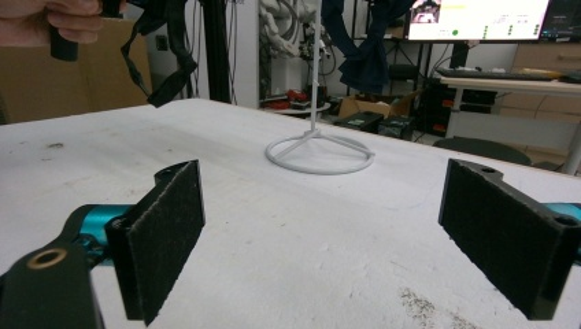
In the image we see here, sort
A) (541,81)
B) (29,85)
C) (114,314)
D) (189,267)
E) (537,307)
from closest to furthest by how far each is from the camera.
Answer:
(537,307), (114,314), (189,267), (541,81), (29,85)

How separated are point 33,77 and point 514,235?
210.6 centimetres

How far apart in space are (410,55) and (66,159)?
10.321ft

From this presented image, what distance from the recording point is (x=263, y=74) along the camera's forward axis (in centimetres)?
305.6

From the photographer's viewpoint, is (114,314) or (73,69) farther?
(73,69)

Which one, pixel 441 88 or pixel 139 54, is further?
pixel 441 88

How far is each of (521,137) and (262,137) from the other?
5.646ft

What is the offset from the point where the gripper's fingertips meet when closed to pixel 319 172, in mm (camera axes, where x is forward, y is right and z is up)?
(215, 23, -2)

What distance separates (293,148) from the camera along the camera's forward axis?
38.3cm

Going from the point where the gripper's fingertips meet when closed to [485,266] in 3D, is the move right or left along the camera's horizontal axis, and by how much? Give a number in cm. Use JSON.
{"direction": "right", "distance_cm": 4.2}

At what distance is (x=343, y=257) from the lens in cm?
20.3

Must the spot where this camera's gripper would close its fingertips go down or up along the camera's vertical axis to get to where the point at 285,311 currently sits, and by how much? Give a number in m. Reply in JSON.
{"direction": "down", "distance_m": 0.074}

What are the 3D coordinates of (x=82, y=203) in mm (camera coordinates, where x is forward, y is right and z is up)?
(261, -183, -35)

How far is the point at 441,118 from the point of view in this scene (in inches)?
103.39

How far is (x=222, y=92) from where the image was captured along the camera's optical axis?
1538 millimetres

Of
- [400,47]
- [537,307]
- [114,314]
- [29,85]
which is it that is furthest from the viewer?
[400,47]

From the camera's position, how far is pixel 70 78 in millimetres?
1675

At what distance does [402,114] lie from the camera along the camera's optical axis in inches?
103.35

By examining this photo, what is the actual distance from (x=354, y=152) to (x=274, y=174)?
0.13m

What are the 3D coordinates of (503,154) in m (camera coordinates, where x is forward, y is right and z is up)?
(1.051, 0.757, 0.034)

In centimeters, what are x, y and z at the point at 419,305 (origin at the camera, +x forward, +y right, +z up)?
(16.6, 7.3, -7.9)

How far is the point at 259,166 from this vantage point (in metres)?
0.34

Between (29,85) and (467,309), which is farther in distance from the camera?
(29,85)

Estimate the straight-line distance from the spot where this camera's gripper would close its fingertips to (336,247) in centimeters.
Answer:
11.5

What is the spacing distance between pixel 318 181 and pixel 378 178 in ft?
0.22

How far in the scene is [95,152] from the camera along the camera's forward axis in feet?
1.23

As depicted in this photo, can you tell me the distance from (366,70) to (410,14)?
1511mm
